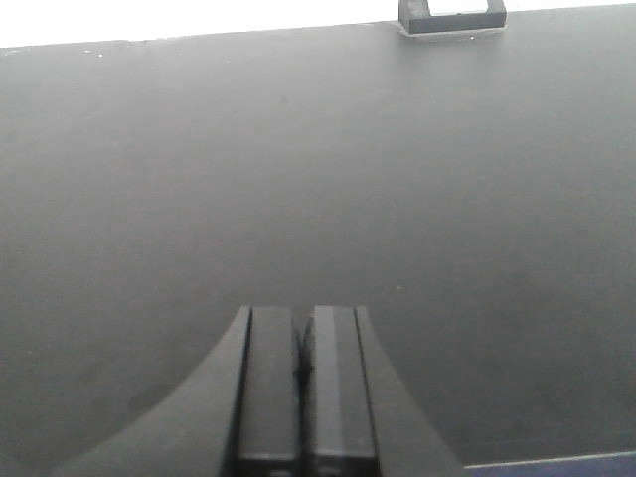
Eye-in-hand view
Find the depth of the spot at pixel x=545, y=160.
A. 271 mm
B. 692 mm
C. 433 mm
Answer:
C
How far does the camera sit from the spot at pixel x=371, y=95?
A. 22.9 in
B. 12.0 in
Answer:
A
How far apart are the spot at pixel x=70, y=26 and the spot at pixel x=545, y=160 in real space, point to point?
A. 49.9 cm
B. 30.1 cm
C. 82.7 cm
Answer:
C
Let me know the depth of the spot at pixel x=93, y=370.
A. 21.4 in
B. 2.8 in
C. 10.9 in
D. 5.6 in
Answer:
C
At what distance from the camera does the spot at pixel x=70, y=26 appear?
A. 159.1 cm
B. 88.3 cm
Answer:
B
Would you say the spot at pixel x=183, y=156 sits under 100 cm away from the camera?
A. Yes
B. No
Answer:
A
